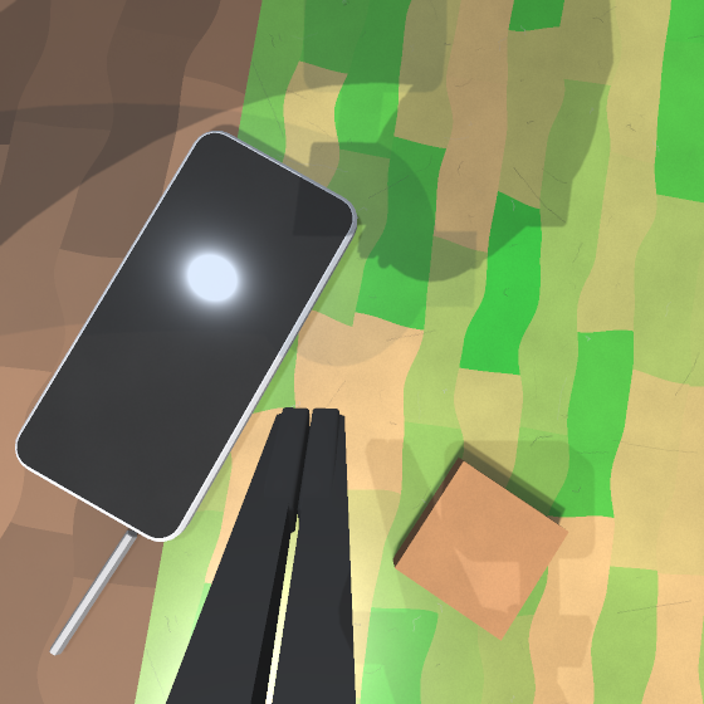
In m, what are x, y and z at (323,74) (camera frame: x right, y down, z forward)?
(-0.012, -0.120, 0.180)

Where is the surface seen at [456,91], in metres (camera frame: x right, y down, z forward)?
(0.046, -0.113, 0.180)

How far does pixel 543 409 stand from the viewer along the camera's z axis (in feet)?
0.568

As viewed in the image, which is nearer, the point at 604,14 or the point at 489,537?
the point at 489,537

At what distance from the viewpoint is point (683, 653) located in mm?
169

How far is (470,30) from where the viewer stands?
0.595 feet

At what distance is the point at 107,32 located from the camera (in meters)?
0.180

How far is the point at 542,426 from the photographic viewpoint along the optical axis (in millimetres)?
173

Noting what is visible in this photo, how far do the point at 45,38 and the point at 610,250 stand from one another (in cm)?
26.0

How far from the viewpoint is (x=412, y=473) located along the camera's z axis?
0.561 ft

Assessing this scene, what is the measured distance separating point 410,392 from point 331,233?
7.3 cm

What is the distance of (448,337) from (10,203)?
19.4 centimetres

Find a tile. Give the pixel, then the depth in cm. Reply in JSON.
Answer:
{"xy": [479, 548], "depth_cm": 16.2}

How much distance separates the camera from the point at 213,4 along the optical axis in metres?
0.182

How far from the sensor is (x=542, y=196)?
0.584ft

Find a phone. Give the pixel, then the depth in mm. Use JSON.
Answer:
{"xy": [187, 336], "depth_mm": 165}

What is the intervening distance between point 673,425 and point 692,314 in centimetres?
4.8
